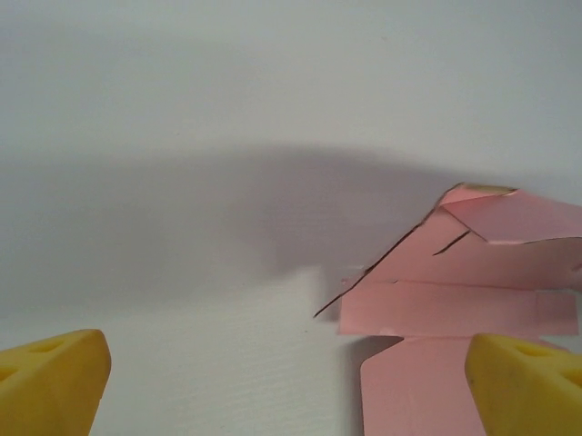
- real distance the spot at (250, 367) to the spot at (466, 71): 382 millimetres
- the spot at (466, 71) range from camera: 395 millimetres
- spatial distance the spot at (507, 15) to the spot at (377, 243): 402 millimetres
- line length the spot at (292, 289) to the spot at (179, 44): 214 millimetres
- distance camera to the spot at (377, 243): 282 millimetres
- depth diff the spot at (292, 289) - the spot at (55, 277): 43 millimetres
